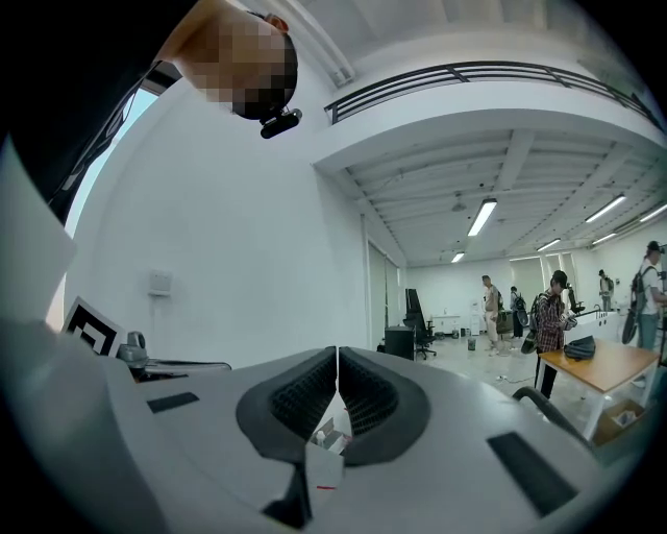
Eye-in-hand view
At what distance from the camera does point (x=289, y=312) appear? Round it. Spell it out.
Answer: Ninety-two centimetres.
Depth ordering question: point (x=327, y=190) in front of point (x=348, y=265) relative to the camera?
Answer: Yes.
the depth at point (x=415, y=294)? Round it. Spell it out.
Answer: Five hundred centimetres.
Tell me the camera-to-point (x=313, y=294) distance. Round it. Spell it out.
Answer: One hundred fourteen centimetres.
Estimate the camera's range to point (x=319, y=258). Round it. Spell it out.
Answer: One hundred twenty-five centimetres.
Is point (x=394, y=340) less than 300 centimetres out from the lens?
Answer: Yes.
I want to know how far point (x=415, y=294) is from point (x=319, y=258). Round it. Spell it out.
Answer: Four hundred seventy-four centimetres.
